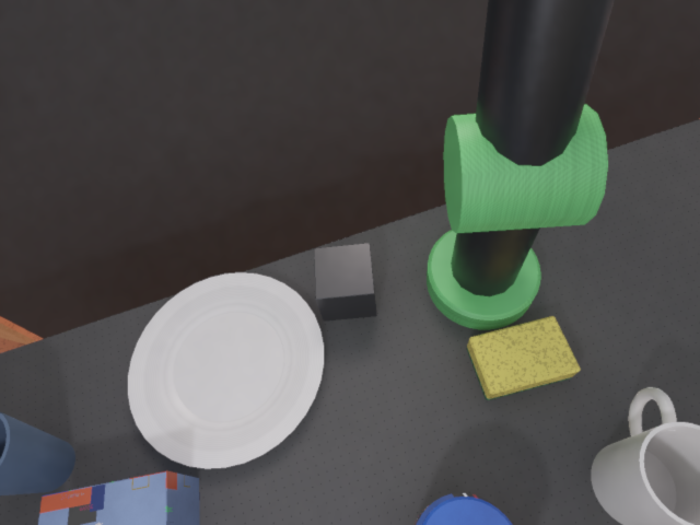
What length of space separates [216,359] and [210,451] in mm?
97

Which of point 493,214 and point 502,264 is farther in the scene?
point 502,264

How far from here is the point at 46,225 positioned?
34.07 inches

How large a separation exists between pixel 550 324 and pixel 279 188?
0.653m

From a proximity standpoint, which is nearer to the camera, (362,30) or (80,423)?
(80,423)

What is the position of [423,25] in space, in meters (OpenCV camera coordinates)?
(0.120, -0.386, 0.771)

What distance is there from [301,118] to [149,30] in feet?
0.937

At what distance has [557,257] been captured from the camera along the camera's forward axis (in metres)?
0.548

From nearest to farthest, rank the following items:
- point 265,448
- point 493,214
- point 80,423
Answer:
point 493,214, point 265,448, point 80,423

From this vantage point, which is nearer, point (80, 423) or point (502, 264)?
point (502, 264)

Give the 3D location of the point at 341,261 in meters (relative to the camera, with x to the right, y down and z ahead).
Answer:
(-0.009, -0.001, 0.502)

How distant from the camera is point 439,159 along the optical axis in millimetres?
1078

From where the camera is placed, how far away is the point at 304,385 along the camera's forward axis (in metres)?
0.490

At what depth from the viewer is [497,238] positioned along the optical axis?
1.308ft

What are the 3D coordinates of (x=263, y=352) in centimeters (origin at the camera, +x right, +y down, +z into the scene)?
(-9.6, 9.9, 52.1)

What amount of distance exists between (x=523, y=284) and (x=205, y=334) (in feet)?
1.163

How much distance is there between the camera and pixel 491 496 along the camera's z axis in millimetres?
437

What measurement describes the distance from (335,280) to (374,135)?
0.534 meters

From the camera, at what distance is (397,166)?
105.2 centimetres

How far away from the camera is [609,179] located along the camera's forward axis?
1.947 feet

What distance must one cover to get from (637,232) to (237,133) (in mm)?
631

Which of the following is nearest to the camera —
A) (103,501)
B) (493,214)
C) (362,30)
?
(493,214)

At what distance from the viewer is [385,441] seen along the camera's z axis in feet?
1.537
